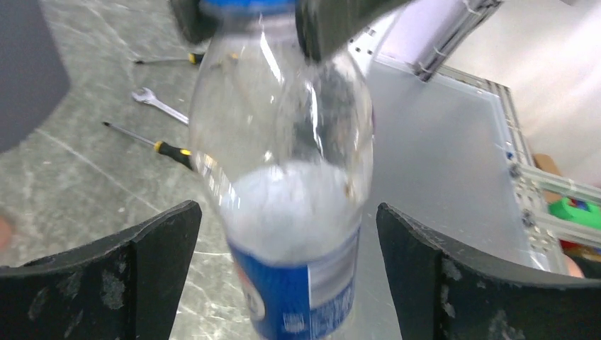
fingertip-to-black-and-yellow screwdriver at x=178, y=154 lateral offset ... left 19.0 cm
